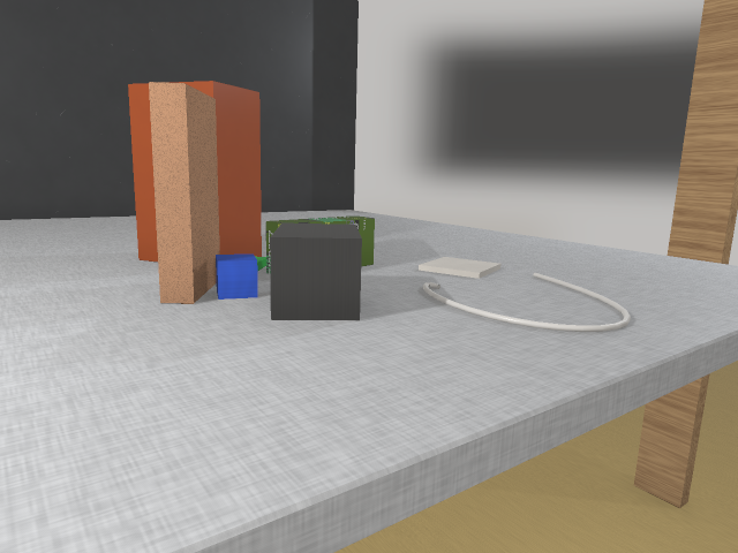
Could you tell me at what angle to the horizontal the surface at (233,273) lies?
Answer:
90°
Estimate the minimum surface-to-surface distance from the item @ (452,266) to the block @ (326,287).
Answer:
14.9 centimeters
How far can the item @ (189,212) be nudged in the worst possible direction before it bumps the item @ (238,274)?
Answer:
0.7 centimeters
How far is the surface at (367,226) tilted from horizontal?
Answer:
90°
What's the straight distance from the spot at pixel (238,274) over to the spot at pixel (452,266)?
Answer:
28.2 centimeters
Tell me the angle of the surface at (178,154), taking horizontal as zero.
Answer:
90°
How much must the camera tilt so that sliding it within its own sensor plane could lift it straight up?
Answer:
12°
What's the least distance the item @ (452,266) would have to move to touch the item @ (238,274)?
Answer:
22.3 centimeters
